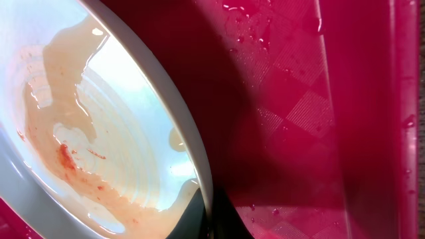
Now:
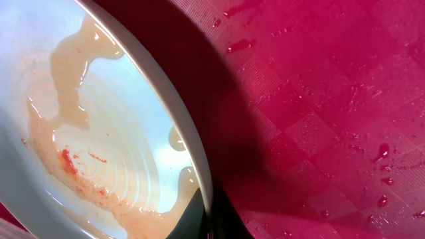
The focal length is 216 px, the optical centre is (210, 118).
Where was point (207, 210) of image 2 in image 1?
on the gripper
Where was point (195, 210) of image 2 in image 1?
on the gripper
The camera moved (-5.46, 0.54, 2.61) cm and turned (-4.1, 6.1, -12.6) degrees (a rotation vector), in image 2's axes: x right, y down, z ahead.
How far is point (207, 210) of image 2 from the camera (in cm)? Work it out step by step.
Match in image 1: it moves with the camera, so can't triangulate
Depth ≈ 7.5 cm
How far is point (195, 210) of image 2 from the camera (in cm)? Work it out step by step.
Match in image 1: it moves with the camera, so can't triangulate
Depth ≈ 7.1 cm
